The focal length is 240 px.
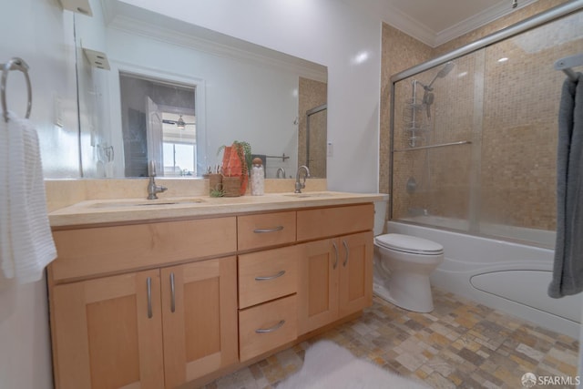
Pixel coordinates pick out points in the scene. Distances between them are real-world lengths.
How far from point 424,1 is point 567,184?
227 cm

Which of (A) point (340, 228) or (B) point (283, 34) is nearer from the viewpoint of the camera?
(A) point (340, 228)

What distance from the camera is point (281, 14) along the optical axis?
5.32 ft

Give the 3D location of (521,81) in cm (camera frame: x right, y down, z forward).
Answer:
(188, -92, 193)

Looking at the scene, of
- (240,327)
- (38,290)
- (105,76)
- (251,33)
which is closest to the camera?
(38,290)

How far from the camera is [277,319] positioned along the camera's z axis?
1130 millimetres

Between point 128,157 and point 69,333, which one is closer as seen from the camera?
point 69,333

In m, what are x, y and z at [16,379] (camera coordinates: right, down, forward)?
(-0.65, 0.44, 0.56)

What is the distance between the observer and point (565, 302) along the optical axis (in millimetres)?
1366

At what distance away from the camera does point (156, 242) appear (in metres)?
0.84

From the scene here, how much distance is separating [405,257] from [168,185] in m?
1.57

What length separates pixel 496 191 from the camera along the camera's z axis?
2.07 meters

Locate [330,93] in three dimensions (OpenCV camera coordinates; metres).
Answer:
(0.31, -0.81, 1.88)

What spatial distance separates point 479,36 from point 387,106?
3.61ft

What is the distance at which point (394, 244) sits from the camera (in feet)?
5.52

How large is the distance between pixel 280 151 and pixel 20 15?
4.12ft

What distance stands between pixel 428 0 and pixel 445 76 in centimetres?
67

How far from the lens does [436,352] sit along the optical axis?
1260 mm

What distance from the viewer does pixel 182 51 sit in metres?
1.34

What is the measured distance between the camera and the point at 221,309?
98 cm

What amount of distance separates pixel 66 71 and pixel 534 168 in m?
3.08

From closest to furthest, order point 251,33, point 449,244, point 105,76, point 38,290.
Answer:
point 38,290 < point 105,76 < point 251,33 < point 449,244

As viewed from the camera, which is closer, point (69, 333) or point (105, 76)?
point (69, 333)
